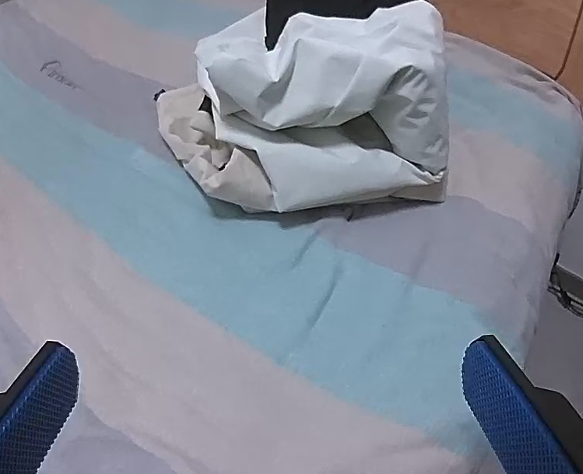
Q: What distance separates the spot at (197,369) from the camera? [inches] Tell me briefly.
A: About 16.8 inches.
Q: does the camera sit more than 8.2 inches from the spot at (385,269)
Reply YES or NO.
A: YES
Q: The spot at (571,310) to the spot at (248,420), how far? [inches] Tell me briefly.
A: approx 40.5 inches
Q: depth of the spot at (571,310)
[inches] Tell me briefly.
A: It's 42.4 inches away.
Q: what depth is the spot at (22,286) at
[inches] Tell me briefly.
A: Roughly 19.1 inches from the viewpoint.
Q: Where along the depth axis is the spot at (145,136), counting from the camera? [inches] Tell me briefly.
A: Roughly 26.5 inches.
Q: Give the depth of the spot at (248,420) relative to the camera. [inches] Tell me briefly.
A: Estimated at 15.6 inches.
